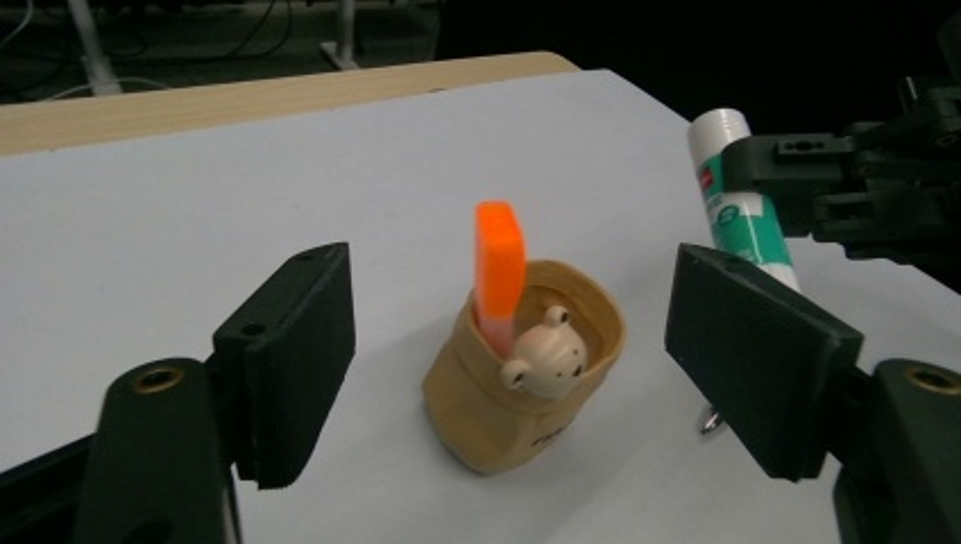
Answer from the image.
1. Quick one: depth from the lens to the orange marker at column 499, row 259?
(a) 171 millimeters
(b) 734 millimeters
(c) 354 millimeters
(a)
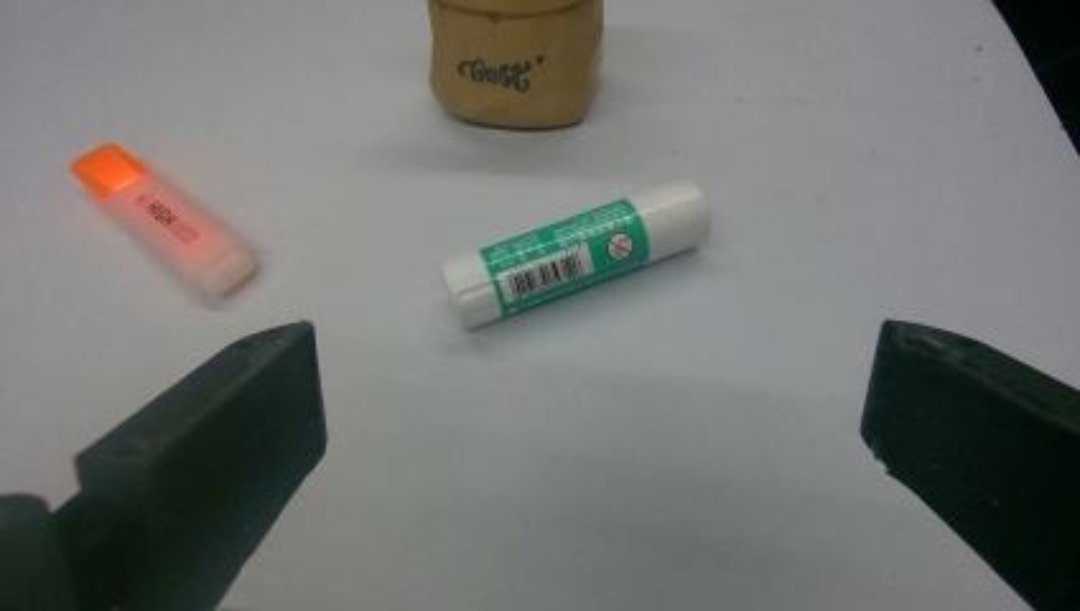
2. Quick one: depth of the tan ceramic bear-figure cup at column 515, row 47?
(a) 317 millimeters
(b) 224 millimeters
(b)
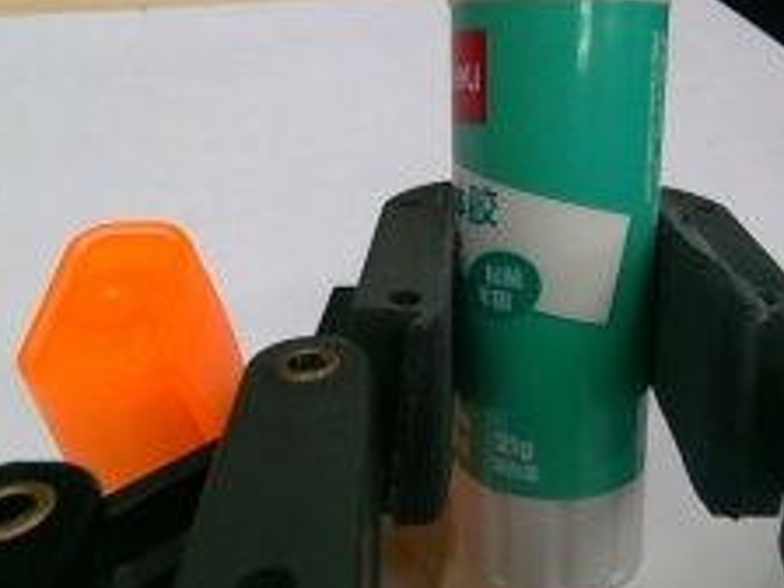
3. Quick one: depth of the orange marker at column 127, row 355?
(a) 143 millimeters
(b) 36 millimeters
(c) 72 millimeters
(c)
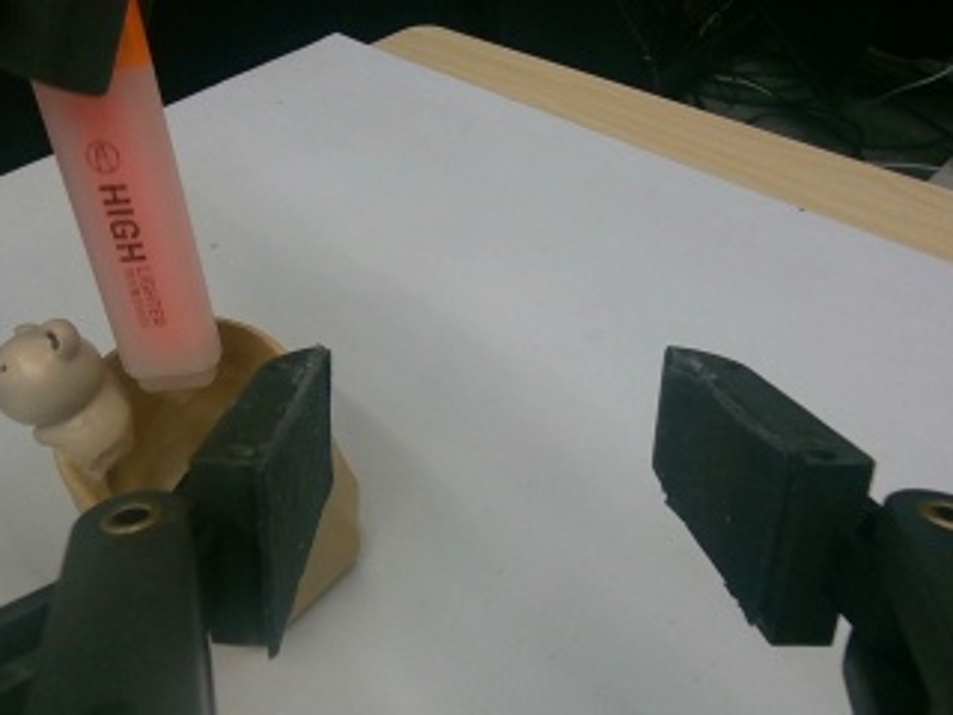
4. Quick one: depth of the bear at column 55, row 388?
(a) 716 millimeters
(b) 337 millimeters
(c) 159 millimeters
(c)
